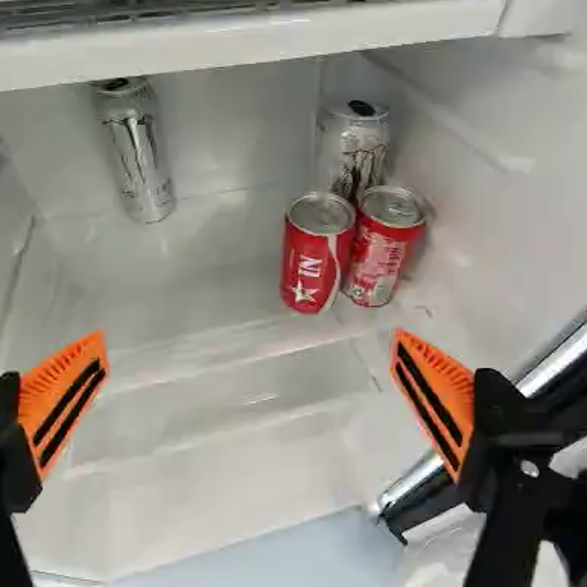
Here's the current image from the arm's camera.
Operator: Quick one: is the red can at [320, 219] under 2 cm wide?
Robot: no
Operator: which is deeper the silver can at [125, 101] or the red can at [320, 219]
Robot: the silver can
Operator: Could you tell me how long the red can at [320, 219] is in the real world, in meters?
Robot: about 0.108 m
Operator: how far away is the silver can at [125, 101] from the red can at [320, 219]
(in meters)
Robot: about 0.212 m
